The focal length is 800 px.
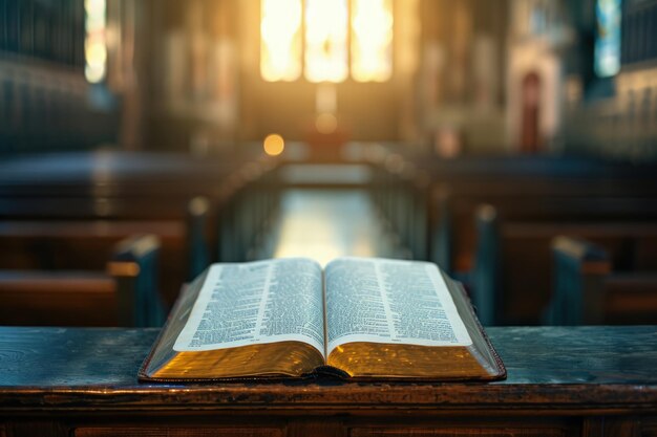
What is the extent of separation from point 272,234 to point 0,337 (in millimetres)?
6091

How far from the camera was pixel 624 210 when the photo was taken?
3605 mm

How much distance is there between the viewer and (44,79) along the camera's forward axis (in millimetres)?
8625

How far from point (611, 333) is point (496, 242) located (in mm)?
1765

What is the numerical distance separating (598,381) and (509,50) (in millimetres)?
12900

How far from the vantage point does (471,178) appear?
18.0 ft

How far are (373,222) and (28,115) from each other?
3.65 meters

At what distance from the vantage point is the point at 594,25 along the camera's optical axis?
32.2ft

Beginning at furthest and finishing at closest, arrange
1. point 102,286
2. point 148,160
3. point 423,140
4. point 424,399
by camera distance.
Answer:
point 423,140
point 148,160
point 102,286
point 424,399

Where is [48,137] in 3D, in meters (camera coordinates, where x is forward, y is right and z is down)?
(8.84, -3.07, -0.89)

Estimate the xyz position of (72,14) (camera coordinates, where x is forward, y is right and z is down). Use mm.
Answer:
(9680, -3076, -2463)

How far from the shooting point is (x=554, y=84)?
11062 mm

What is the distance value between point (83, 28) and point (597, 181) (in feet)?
23.6

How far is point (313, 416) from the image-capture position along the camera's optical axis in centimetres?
95

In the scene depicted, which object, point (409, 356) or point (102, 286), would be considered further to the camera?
point (102, 286)

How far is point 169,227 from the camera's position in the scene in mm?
3150

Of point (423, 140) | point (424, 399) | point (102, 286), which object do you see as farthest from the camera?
point (423, 140)

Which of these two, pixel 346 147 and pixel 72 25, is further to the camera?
pixel 346 147

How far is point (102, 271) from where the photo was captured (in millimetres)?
2922

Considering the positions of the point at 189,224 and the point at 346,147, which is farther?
the point at 346,147

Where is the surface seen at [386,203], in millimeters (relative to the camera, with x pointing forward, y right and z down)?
(7855, 569, -144)

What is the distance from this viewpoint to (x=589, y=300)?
2133 mm

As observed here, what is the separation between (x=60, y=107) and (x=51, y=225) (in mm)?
6423
